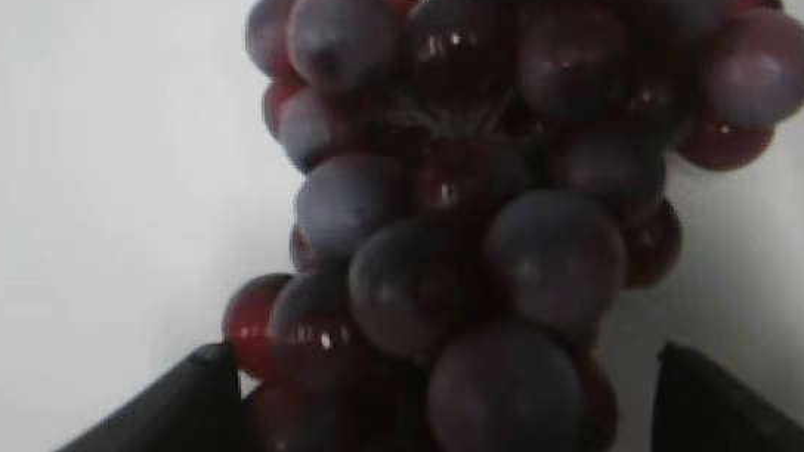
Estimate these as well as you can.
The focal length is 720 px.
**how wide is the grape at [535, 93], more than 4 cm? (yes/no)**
no

